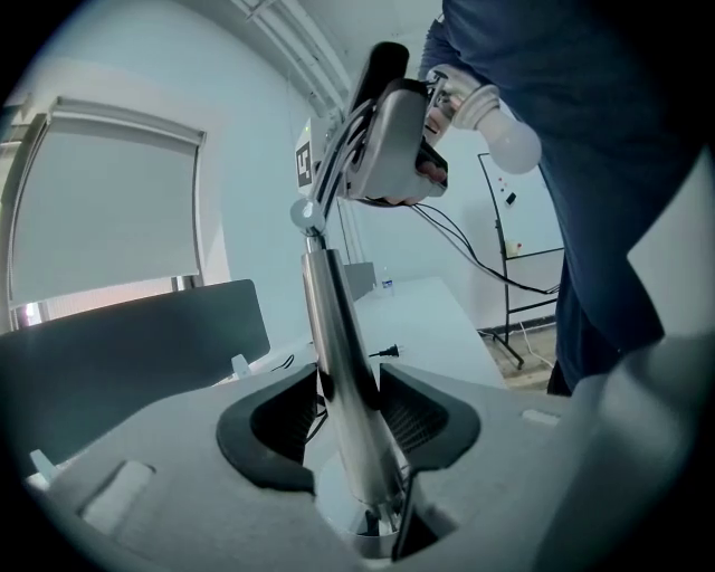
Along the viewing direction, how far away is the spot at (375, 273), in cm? Depth: 166.6 cm.
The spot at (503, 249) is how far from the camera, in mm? Somewhere near 1070 mm.
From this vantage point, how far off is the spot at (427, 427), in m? Roughly 0.061 m.
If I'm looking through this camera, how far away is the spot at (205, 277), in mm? 550 mm or so.
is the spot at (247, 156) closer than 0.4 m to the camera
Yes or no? No
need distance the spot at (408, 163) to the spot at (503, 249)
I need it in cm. roughly 148.8 cm
